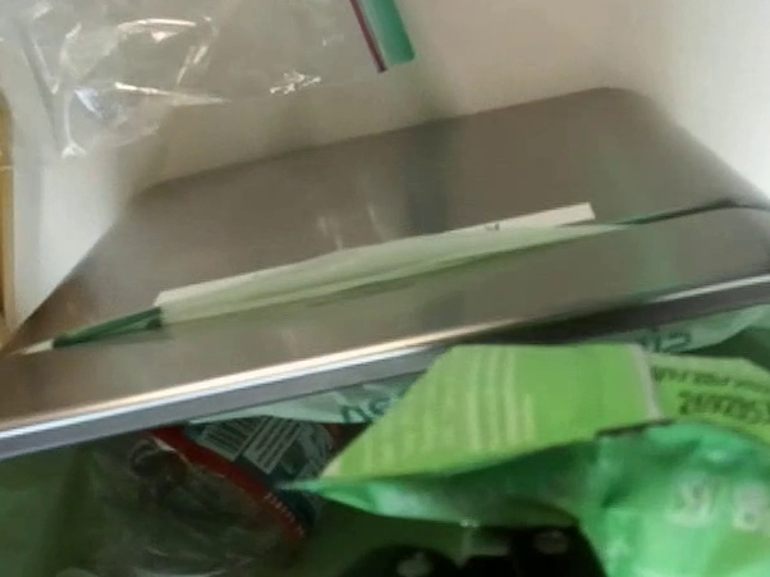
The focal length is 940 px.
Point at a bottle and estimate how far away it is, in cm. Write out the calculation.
Pixel: (201, 530)
Endpoints: (59, 570), (336, 438)
Apparent span = sqrt((336 - 59)^2 + (570 - 438)^2) = 307 px
Physical span ≈ 9.5 cm
Depth = focal length * physical span / apparent span = 940 * 9.5 / 307 = 29.1 cm
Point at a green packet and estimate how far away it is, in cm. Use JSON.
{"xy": [655, 447], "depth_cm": 14.0}
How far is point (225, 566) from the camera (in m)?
0.29
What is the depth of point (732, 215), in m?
0.22
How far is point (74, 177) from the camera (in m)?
0.38
